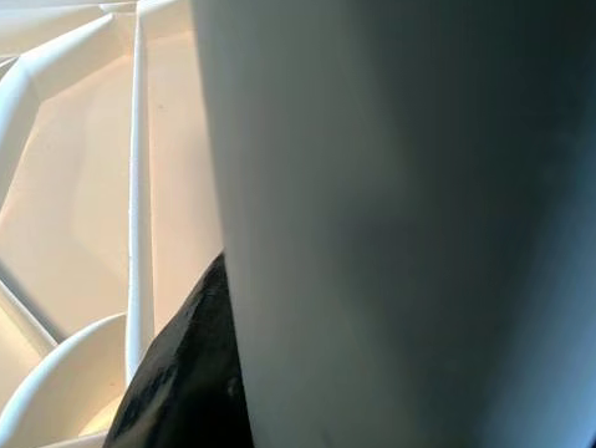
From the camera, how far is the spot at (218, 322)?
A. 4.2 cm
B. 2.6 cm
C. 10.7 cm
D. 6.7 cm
D
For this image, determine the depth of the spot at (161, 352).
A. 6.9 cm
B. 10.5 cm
A
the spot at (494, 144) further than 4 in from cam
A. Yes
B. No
B
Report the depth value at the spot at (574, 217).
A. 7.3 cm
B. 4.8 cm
B
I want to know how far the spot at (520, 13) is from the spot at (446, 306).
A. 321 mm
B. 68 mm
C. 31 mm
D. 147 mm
C
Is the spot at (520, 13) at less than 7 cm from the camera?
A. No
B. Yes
B
